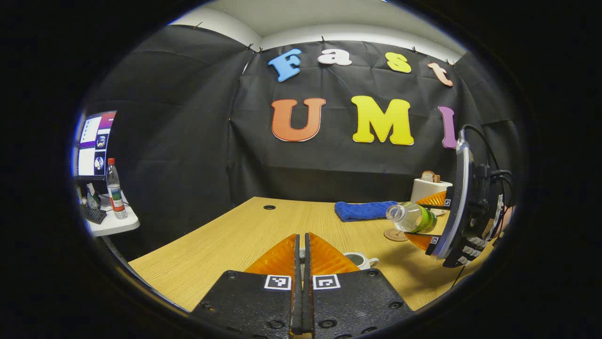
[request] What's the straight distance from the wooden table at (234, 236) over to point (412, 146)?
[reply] Looks like 86.8 cm.
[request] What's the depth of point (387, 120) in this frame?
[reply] Its depth is about 64.0 cm.
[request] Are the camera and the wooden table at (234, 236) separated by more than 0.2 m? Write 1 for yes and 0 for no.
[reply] 1
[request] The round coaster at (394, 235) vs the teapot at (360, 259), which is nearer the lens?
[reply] The nearer one is the teapot.
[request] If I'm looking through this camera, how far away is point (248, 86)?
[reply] 80.5 cm, roughly.
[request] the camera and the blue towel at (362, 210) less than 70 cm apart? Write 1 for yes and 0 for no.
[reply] 1
